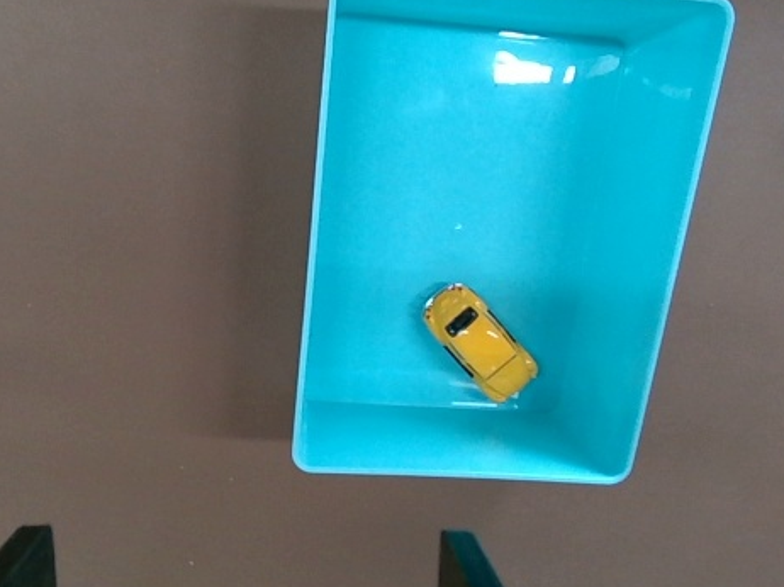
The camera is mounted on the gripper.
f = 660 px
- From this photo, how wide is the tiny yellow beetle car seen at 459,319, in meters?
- 0.044 m.
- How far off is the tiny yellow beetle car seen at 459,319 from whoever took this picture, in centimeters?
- 50.1 cm.
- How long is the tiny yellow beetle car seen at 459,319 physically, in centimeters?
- 10.1 cm.
